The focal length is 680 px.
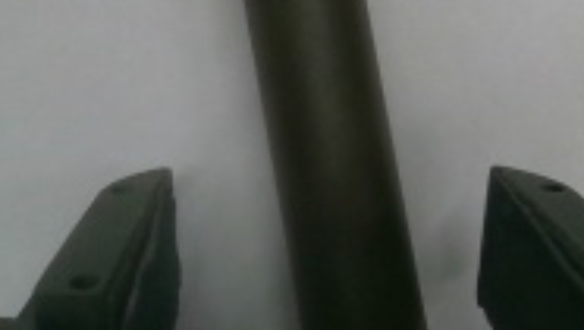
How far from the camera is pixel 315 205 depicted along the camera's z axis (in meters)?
0.102

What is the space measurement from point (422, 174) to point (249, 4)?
0.136 feet

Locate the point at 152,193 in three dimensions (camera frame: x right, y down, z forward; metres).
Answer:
(-0.018, 0.004, 0.085)

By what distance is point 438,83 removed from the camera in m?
0.122

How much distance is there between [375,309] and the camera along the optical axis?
100mm

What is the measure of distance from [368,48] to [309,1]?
1.3cm

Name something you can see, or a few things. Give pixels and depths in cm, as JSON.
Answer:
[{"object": "long slim handle", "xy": [328, 117], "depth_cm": 10.3}]

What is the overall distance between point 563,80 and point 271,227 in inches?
2.37

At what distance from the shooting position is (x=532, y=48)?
0.126 metres

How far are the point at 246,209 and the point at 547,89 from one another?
59 mm

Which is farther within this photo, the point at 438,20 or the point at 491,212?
the point at 438,20

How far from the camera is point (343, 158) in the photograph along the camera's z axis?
10.2cm

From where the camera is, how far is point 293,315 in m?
0.113

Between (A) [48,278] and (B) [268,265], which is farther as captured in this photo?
(B) [268,265]

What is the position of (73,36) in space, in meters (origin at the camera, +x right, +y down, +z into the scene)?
(-0.037, -0.022, 0.113)

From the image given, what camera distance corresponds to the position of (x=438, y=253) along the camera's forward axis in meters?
0.118

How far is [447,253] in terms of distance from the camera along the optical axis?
0.119 meters

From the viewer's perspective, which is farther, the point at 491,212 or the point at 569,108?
the point at 569,108
